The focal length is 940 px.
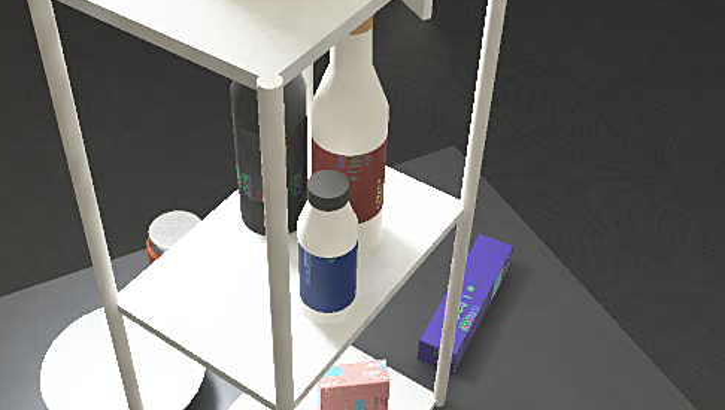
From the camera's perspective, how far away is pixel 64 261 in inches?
93.43

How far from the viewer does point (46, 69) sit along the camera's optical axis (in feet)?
1.915

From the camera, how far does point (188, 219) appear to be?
3.590 feet

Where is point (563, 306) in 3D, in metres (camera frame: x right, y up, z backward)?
(0.244, -0.124, -1.164)

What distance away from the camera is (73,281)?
45.92 inches

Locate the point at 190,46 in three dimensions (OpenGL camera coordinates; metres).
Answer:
(-0.093, 0.085, -0.496)

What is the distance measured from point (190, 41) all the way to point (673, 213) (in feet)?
7.450

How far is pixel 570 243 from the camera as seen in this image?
2.477 m

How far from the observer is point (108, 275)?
722 millimetres

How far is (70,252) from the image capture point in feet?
7.861

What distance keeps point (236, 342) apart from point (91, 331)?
1.327 ft

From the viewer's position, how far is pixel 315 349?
0.722 metres
